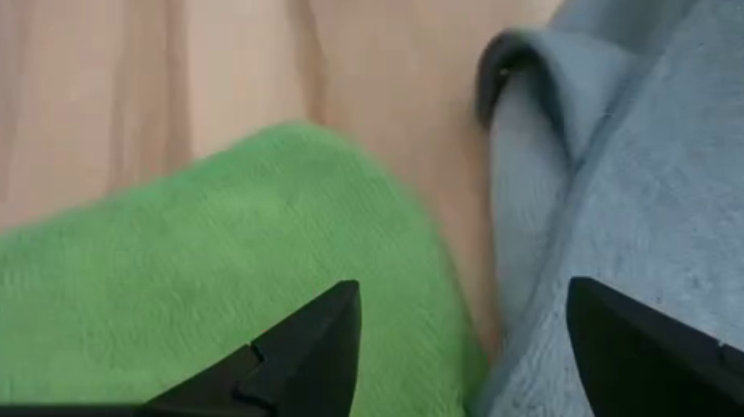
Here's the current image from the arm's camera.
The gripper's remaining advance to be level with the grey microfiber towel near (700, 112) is seventy-eight millimetres.
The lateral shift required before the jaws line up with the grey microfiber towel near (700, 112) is eighty-six millimetres to the right.
